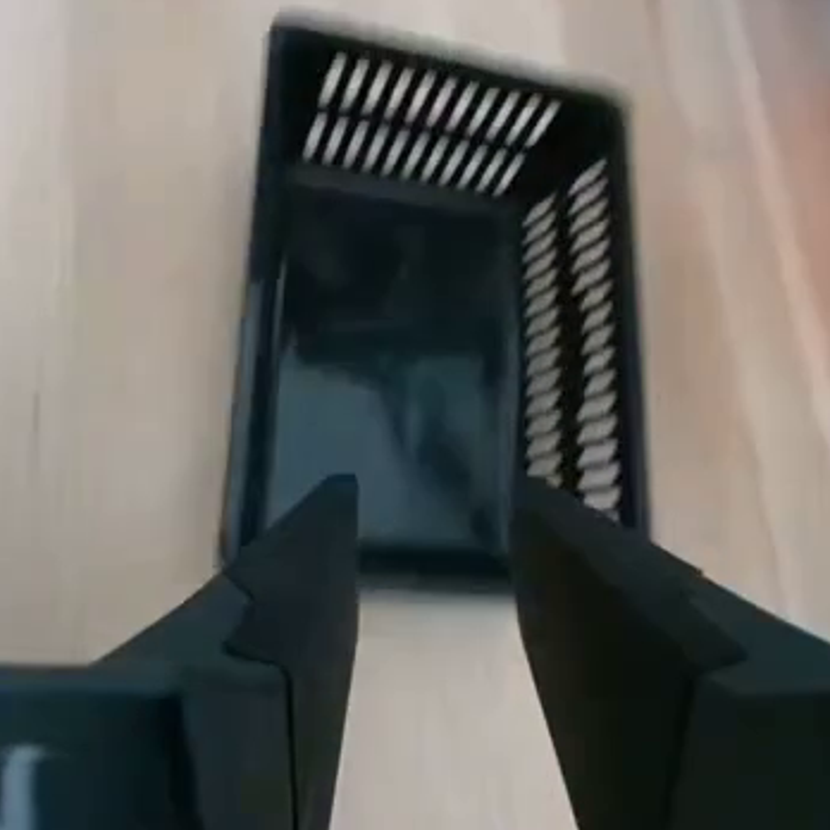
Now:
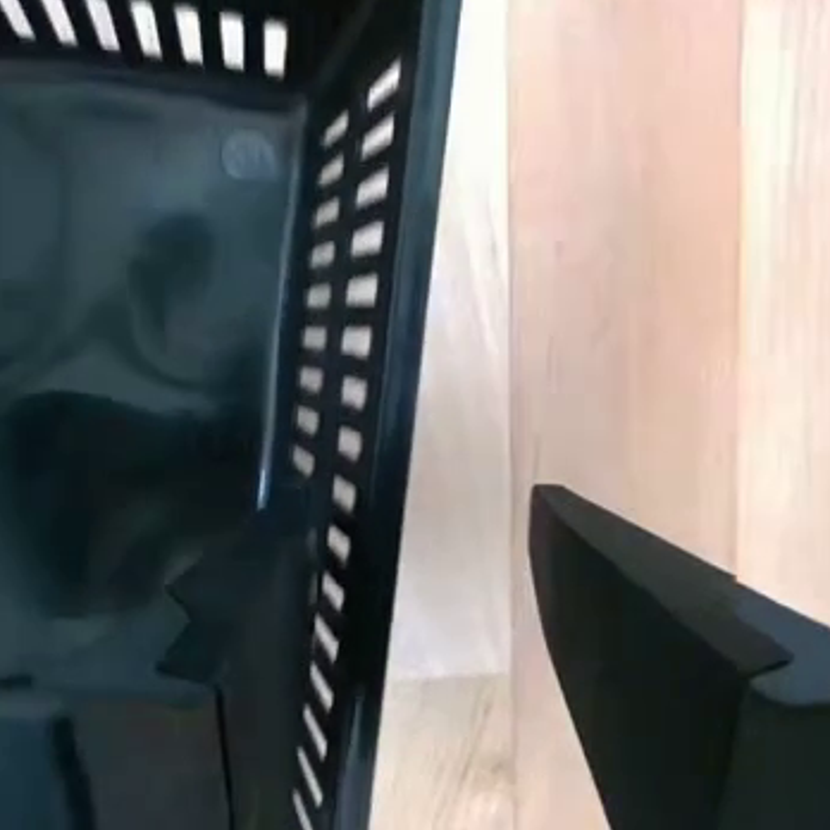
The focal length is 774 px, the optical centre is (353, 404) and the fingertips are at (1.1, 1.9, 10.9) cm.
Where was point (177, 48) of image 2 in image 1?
[456, 181]
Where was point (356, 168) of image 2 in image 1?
[569, 231]
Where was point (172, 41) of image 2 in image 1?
[456, 178]
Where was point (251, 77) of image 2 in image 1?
[483, 196]
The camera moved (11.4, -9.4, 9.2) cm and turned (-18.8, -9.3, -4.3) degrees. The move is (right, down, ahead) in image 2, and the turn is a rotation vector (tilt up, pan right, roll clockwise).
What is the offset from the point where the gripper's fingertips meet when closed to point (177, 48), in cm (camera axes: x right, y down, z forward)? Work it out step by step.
Same point in image 1: (456, 181)
Lens distortion: small
With the camera's turn undone = (456, 181) rotated by (18.8, 9.3, 4.3) degrees = (650, -137)
Disparity in x = 650 - 177 = 473 px
Pixels from centre = 650 - 353 = 297 px
Depth = (focal length · move right - pixels from centre · move ahead) / disparity = (774 · 11.4 - 297 · 9.2) / 473 = (8823.6 - 2732.4) / 473 = 6091.2 / 473 = 12.9 cm
Right of the camera = (x - centre x) · depth / focal length = (177 - 353) · 12.9 / 774 = -2.9 cm
Down from the camera = (y - centre y) · depth / focal length = (48 - 404) · 12.9 / 774 = -5.9 cm
Offset = (right, down, depth) - fingertips = (-2.9, -5.9, 12.9) - (1.1, 1.9, 10.9) = (-4.0, -7.8, 2.0) cm
Is that point where the fingertips would close? no
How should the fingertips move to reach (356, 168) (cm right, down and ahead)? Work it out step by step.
Same point in image 1: (569, 231)
Lens distortion: small
With the camera's turn undone = (569, 231) rotated by (18.8, 9.3, 4.3) degrees = (783, -66)
Disparity in x = 783 - 356 = 427 px
Pixels from centre = 783 - 353 = 430 px
Depth = (focal length · move right - pixels from centre · move ahead) / disparity = (774 · 11.4 - 430 · 9.2) / 427 = (8823.6 - 3956) / 427 = 4867.6 / 427 = 11.4 cm
Right of the camera = (x - centre x) · depth / focal length = (356 - 353) · 11.4 / 774 = 0.0 cm
Down from the camera = (y - centre y) · depth / focal length = (168 - 404) · 11.4 / 774 = -3.5 cm
Offset = (right, down, depth) - fingertips = (0.0, -3.5, 11.4) - (1.1, 1.9, 10.9) = (-1.1, -5.4, 0.5) cm
Is that point where the fingertips would close? no
